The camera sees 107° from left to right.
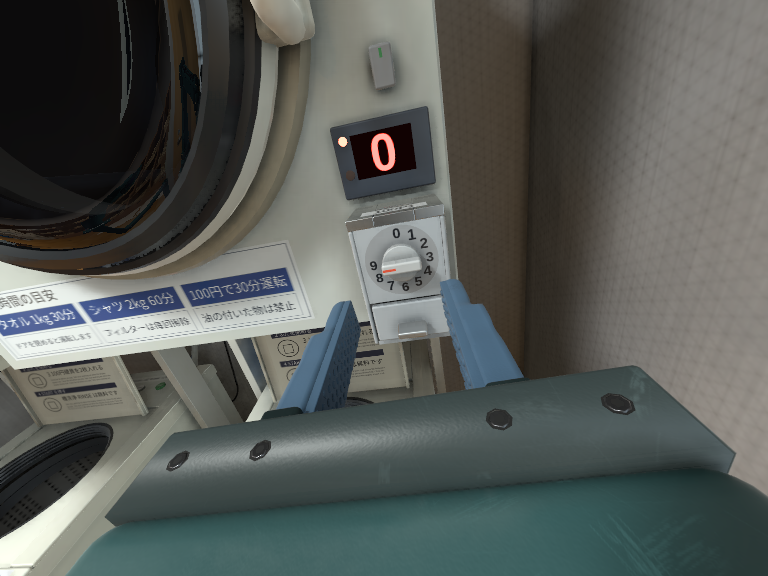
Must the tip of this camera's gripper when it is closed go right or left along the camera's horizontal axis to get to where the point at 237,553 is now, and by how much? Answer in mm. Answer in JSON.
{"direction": "left", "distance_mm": 31}

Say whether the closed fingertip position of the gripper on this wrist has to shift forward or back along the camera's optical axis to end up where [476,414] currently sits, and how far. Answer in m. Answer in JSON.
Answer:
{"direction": "back", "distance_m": 0.096}

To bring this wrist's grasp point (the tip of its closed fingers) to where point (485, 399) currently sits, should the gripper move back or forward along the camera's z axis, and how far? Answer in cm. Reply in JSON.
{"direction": "back", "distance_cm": 9.4}

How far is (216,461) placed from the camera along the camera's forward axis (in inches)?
2.42

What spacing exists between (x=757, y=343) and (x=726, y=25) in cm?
38.0

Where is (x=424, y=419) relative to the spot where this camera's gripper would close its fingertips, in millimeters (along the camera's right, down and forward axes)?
(1, 17, -94)

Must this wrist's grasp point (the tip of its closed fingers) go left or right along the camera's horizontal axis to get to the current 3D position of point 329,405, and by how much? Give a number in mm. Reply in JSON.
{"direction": "left", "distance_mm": 26}

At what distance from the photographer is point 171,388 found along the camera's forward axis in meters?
0.95

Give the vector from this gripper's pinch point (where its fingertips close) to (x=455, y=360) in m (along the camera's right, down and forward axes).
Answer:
(0.307, 0.309, 1.090)

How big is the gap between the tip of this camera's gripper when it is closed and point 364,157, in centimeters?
14.6

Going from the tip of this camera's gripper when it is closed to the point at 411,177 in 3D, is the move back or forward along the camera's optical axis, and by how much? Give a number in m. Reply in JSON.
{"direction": "forward", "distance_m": 0.087}

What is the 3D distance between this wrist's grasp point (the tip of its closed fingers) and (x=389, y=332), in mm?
95

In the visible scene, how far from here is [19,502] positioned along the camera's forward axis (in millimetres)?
813

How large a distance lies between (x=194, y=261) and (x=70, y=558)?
81.9 cm

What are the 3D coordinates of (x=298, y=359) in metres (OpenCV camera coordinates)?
(-0.227, 0.190, 0.749)

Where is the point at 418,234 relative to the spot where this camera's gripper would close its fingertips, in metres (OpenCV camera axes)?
(0.018, -0.049, 0.055)

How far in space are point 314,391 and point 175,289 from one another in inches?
11.47

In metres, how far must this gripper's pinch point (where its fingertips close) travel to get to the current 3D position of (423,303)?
0.08

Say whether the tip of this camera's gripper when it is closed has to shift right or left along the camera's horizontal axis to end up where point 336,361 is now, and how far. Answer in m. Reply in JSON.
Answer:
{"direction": "left", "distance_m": 0.026}

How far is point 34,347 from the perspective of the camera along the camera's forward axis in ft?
1.14
